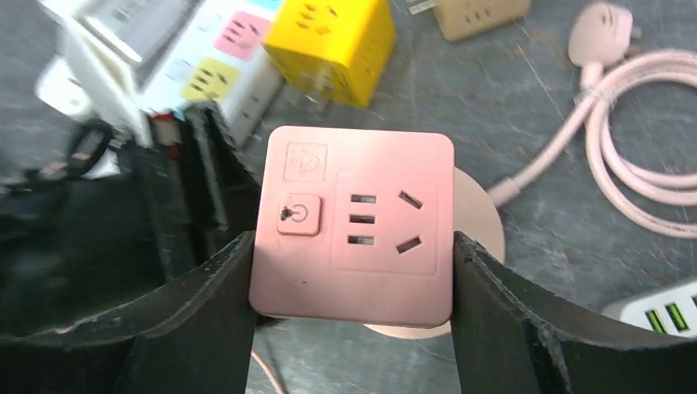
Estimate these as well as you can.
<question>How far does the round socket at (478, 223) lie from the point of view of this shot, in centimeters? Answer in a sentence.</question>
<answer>It's roughly 23.6 cm from the lens.</answer>
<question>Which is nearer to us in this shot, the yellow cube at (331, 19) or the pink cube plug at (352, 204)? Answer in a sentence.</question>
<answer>The pink cube plug is nearer the lens.</answer>
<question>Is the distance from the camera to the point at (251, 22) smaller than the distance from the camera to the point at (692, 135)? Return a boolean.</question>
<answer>false</answer>
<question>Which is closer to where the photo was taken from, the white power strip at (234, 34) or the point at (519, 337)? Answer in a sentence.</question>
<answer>The point at (519, 337) sits closer.</answer>
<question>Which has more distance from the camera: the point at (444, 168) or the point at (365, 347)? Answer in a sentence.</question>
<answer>The more distant is the point at (365, 347).</answer>
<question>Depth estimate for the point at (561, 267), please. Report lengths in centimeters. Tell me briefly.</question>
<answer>24.7 cm, roughly.</answer>
